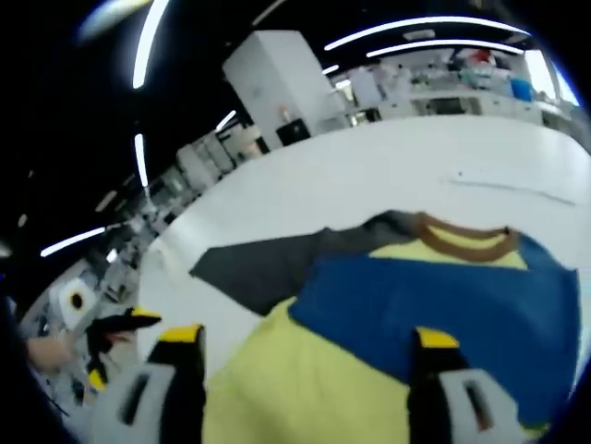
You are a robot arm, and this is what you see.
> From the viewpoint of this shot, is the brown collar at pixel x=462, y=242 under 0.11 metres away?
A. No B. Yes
A
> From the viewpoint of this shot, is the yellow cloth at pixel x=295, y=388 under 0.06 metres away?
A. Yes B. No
B
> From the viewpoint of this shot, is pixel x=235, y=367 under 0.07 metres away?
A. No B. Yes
A
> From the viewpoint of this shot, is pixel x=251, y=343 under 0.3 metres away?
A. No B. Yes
B
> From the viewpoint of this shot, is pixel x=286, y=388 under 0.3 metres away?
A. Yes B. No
A
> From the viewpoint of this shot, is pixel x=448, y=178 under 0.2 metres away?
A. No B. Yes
A
